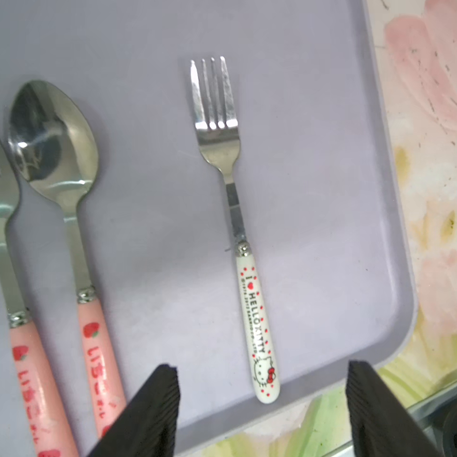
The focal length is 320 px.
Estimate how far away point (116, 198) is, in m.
0.169
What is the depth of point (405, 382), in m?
0.223
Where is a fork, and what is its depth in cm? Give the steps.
Location: (213, 99)
Edges: (205, 59), (261, 401)
Apparent size = √((261 − 205)² + (401 − 59)²) = 347 px
Physical size ≈ 18.4 cm
Depth = focal length × physical size ÷ apparent size = 320 × 18.4 ÷ 347 = 17.0 cm
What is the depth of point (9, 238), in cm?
15.7
